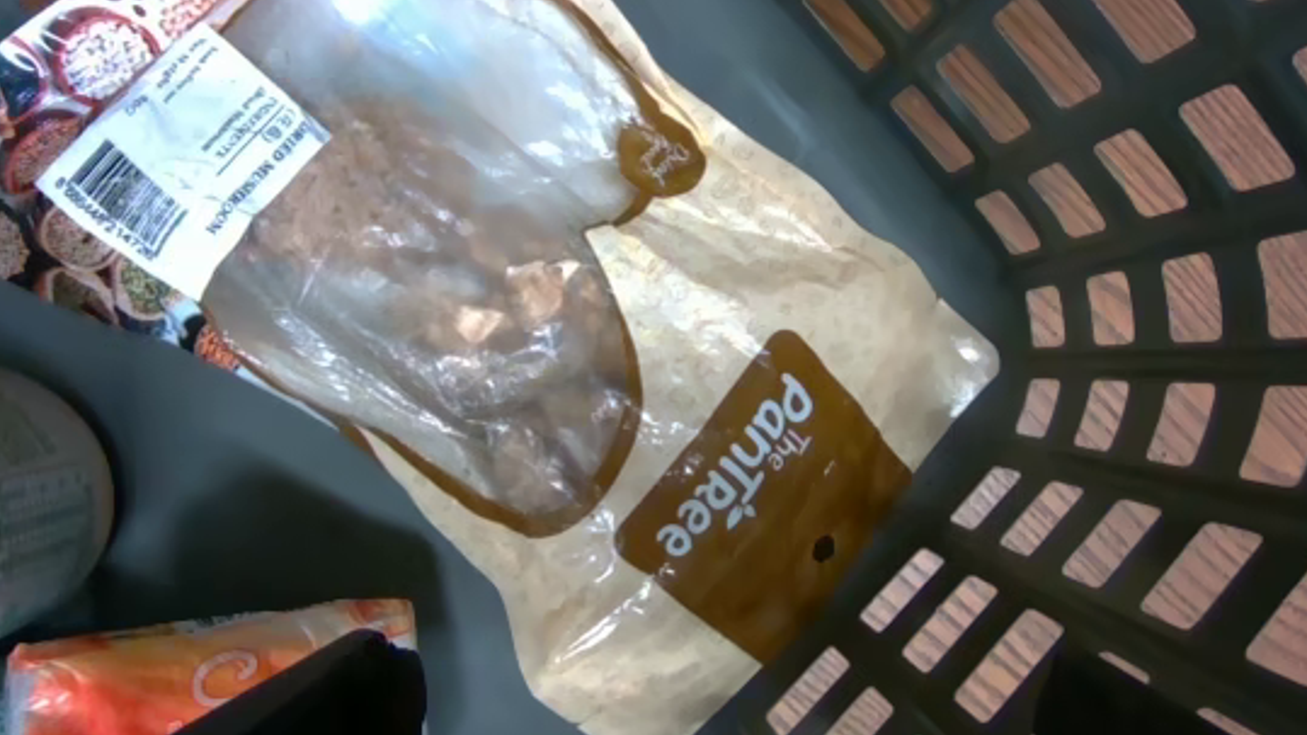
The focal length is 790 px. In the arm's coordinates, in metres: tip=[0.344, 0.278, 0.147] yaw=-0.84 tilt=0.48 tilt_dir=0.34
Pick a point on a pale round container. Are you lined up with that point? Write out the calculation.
Pale round container: pixel (1, 486)
Where the gripper would land: (637, 536)
Error right in the picture: about -0.125 m
Error up in the picture: about 0.015 m
Picture right, in the arm's axes = (cos(yaw), sin(yaw)) = (cos(-0.84), sin(-0.84)) = (0.667, -0.745)
Picture up, in the arm's axes = (-sin(yaw), cos(yaw)) = (0.745, 0.667)
Move = error right * picture right + error up * picture up = -0.125 * (0.667, -0.745) + 0.015 * (0.745, 0.667) = (-0.072, 0.103) m
New position = tip + move = (0.344, 0.278) + (-0.072, 0.103) = (0.272, 0.381) m
Length of the move = sqrt((-0.072)^2 + 0.103^2) = 0.126 m
Lined up (within 0.02 m)? 0.126 >= 0.02, so no
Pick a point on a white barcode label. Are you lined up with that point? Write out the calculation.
White barcode label: pixel (173, 168)
Where the gripper would land: (637, 536)
Error right in the picture: about -0.099 m
Error up in the picture: about 0.080 m
Picture right, in the arm's axes = (cos(yaw), sin(yaw)) = (cos(-0.84), sin(-0.84)) = (0.667, -0.745)
Picture up, in the arm's axes = (-sin(yaw), cos(yaw)) = (0.745, 0.667)
Move = error right * picture right + error up * picture up = -0.099 * (0.667, -0.745) + 0.080 * (0.745, 0.667) = (-0.006, 0.127) m
New position = tip + move = (0.344, 0.278) + (-0.006, 0.127) = (0.338, 0.405) m
Length of the move = sqrt((-0.006)^2 + 0.127^2) = 0.127 m
Lined up (within 0.02 m)? 0.127 >= 0.02, so no
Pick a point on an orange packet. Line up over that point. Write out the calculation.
Orange packet: pixel (161, 665)
Where the gripper would land: (637, 536)
Error right in the picture: about -0.097 m
Error up in the picture: about -0.022 m
Picture right, in the arm's axes = (cos(yaw), sin(yaw)) = (cos(-0.84), sin(-0.84)) = (0.667, -0.745)
Picture up, in the arm's axes = (-sin(yaw), cos(yaw)) = (0.745, 0.667)
Move = error right * picture right + error up * picture up = -0.097 * (0.667, -0.745) + (-0.022) * (0.745, 0.667) = (-0.081, 0.058) m
New position = tip + move = (0.344, 0.278) + (-0.081, 0.058) = (0.263, 0.336) m
Length of the move = sqrt((-0.081)^2 + 0.058^2) = 0.100 m
Lined up before moving (within 0.02 m)? 0.100 >= 0.02, so no
